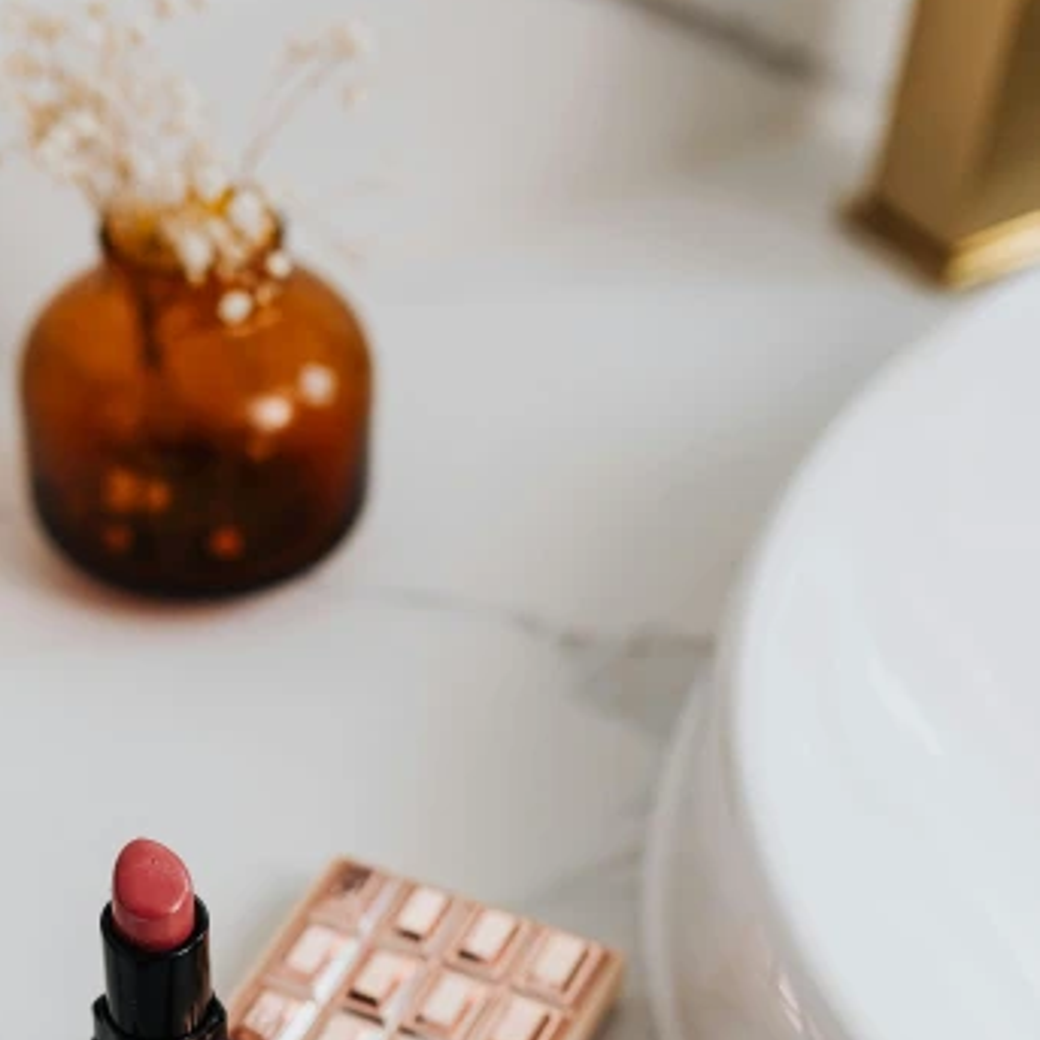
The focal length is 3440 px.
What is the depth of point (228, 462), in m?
0.626
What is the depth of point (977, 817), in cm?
57.7
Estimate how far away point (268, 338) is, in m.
0.620
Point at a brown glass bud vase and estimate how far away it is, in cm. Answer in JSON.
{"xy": [195, 419], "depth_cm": 62.1}
